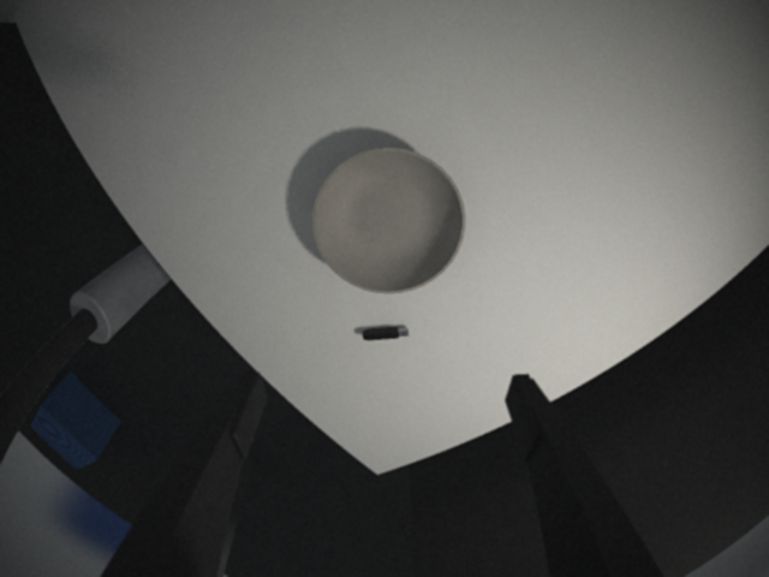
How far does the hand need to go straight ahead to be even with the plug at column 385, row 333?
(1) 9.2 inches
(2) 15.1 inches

(1) 9.2 inches

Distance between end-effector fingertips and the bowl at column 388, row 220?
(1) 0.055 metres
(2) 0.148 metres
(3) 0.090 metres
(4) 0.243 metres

(4) 0.243 metres

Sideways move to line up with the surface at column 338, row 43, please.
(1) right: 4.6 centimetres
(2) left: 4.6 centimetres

(2) left: 4.6 centimetres

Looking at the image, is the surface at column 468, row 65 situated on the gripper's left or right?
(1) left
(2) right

(2) right

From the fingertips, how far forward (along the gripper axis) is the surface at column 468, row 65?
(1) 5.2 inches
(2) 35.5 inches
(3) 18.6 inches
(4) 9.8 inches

(4) 9.8 inches

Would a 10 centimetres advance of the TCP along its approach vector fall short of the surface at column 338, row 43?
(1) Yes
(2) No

(1) Yes

